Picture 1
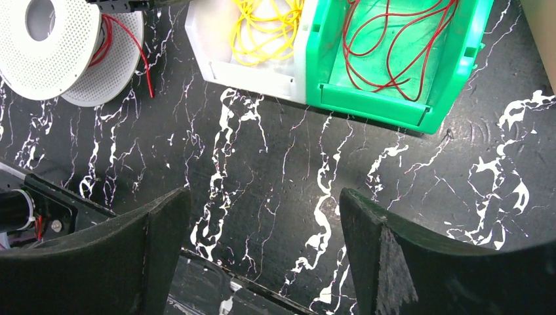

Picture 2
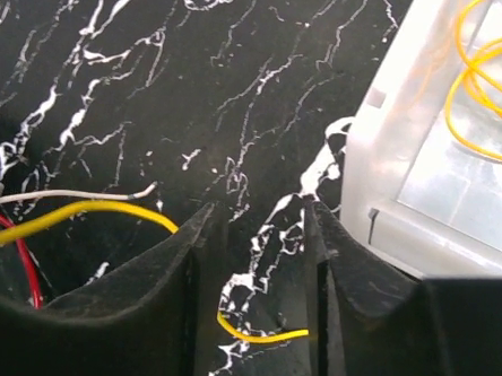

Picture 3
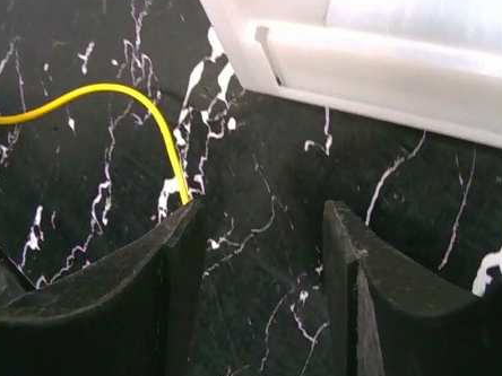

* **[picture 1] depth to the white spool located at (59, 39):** 33.5 cm
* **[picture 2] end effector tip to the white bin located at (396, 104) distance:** 6.9 cm
